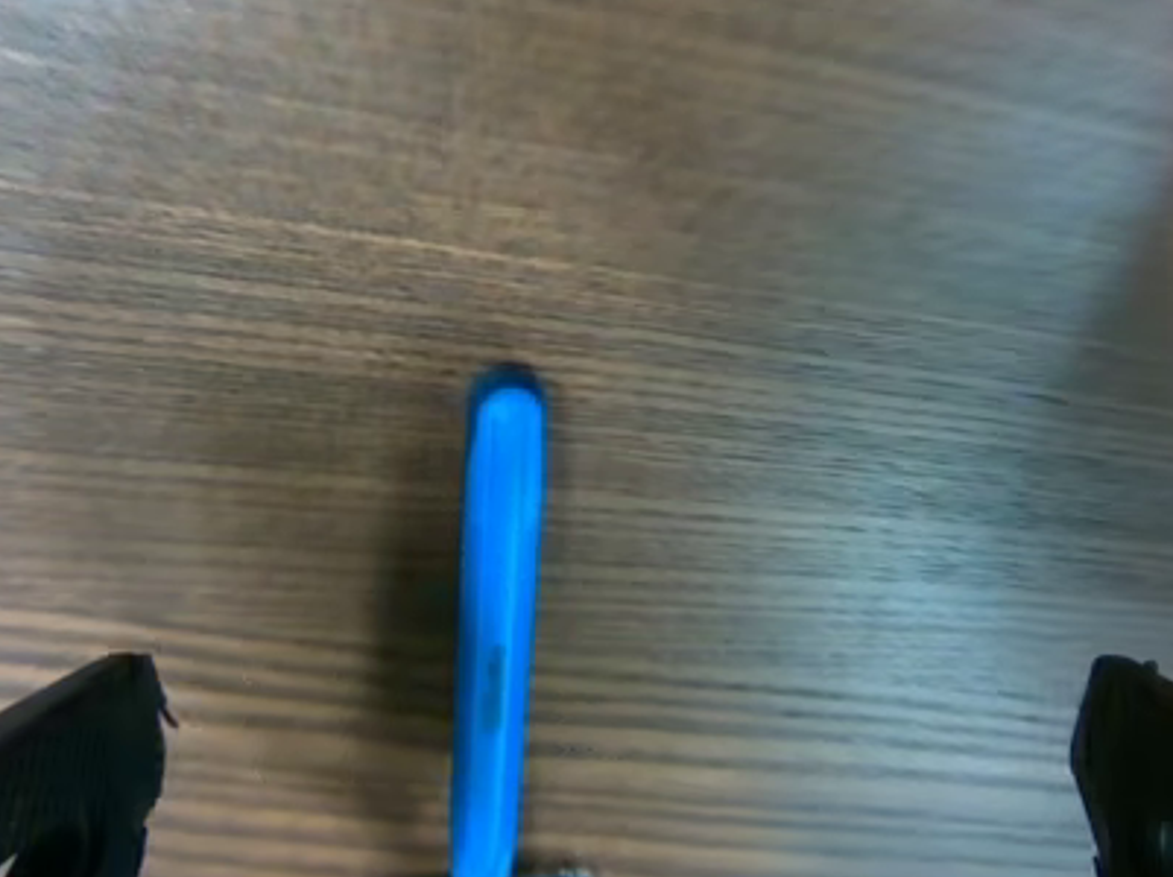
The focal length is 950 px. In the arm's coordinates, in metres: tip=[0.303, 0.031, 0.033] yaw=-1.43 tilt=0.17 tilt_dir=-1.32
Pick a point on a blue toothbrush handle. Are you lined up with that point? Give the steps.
Blue toothbrush handle: pixel (501, 515)
Going straight down, the gripper lands at: (565, 465)
Gap right in the image ≈ -0.010 m
Gap up in the image ≈ -0.001 m
Image right, in the arm's axes = (cos(yaw), sin(yaw)) = (cos(-1.43), sin(-1.43)) = (0.140, -0.990)
Image up, in the arm's axes = (-sin(yaw), cos(yaw)) = (0.990, 0.140)
Move = gap right · image right + gap up · image up = -0.010 · (0.140, -0.990) + (-0.001) · (0.990, 0.140) = (-0.002, 0.010) m
Target = tip + move = (0.303, 0.031) + (-0.002, 0.010) = (0.301, 0.041) m
Distance to move = √((-0.002)² + 0.010²) = 0.010 m
Lined up (within 0.02 m)? 0.010 < 0.02, so yes
